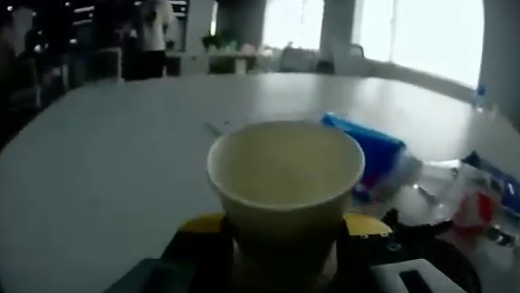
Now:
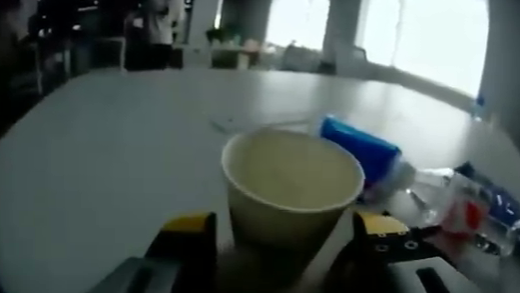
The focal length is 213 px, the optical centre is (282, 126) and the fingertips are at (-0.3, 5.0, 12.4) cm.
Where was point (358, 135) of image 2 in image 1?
[359, 130]
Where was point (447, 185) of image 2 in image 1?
[455, 177]
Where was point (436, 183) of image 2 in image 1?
[444, 176]
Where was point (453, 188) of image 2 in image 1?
[462, 180]
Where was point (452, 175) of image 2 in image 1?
[460, 166]
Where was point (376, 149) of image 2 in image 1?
[378, 144]
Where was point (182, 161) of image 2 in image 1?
[178, 167]
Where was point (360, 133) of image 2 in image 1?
[361, 128]
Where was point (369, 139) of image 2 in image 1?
[371, 134]
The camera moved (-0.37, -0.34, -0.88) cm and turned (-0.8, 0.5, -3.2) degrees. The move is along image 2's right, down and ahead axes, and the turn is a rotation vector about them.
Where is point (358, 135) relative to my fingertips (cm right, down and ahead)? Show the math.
Match in image 1: (359, 130)
Lens distortion: small
Corrected for the turn = (359, 130) rotated by (0.8, -0.5, 3.2) degrees = (357, 131)
Shift in y = 131 - 135 = -4 px, too small to triangulate
Estimated depth ~ 25.6 cm
Right of the camera ~ 9.6 cm
Down from the camera ~ 1.1 cm
Offset = (right, down, depth) - fingertips = (9.6, 1.1, 25.6) - (-0.3, 5.0, 12.4) = (9.9, -3.9, 13.2) cm
Between the fingers? no
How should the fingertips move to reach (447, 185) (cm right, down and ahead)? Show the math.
Match in image 1: (455, 177)
Lens distortion: too large to triangulate
Estimated depth ~ 15.4 cm
Right of the camera ~ 16.0 cm
Down from the camera ~ 5.7 cm
Offset = (right, down, depth) - fingertips = (16.0, 5.7, 15.4) - (-0.3, 5.0, 12.4) = (16.3, 0.7, 3.0) cm
Between the fingers? no
